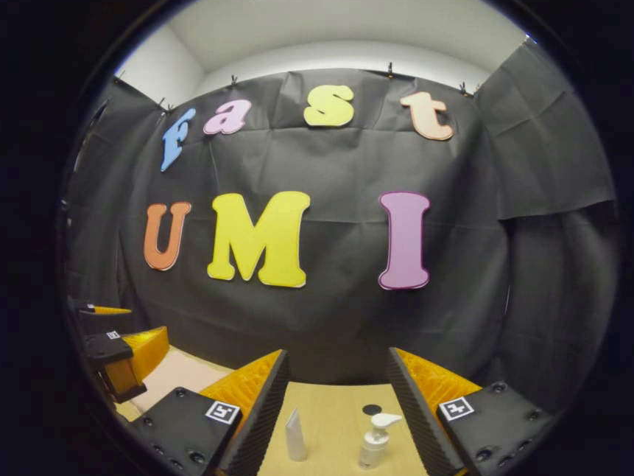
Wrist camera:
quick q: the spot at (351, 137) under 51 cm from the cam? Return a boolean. False
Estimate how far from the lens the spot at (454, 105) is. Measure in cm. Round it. 76 cm
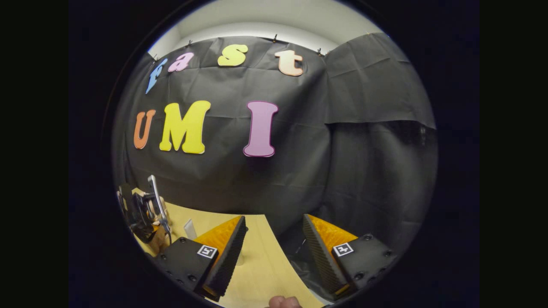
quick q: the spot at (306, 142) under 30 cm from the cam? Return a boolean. False
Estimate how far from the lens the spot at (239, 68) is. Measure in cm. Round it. 62 cm
